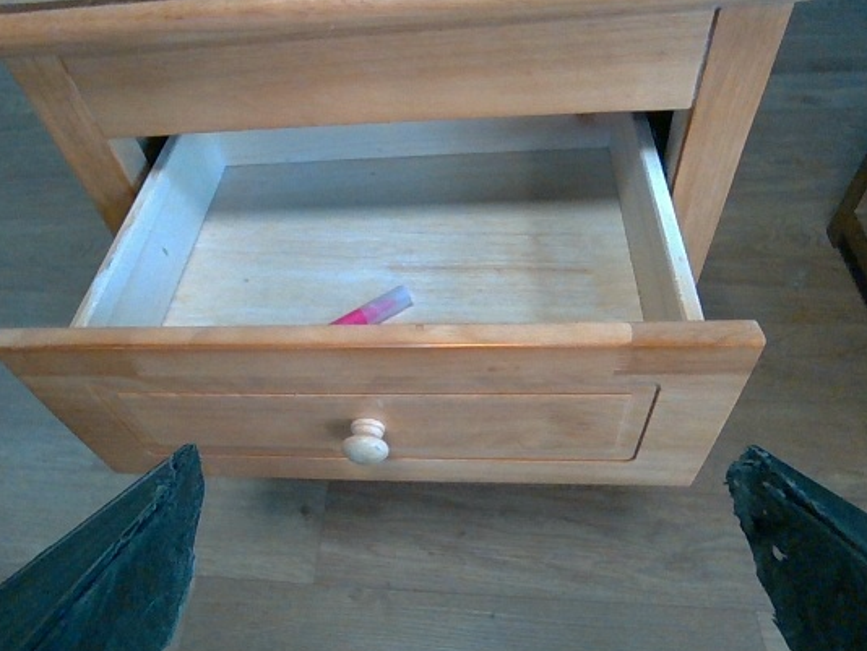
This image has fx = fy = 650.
Prompt: If y increases upward from the bottom of the image, is the y of the round knob located at 364,442 minus the y of the pink marker located at 374,310 negative or positive?
Response: negative

Prompt: Which is nearer to bumping into the bottom border of the picture: the pink marker located at 374,310 or the round knob located at 364,442?
Response: the round knob

